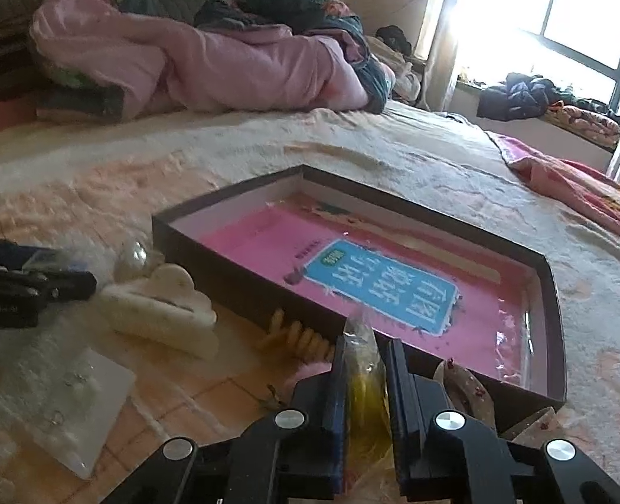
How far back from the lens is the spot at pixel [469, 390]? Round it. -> 6 in
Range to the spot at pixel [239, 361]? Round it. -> 8 in
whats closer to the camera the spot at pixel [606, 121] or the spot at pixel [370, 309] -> the spot at pixel [370, 309]
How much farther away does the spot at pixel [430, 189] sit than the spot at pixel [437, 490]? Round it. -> 20 in
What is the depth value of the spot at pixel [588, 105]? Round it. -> 83 in
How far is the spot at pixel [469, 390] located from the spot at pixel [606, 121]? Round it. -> 120 in
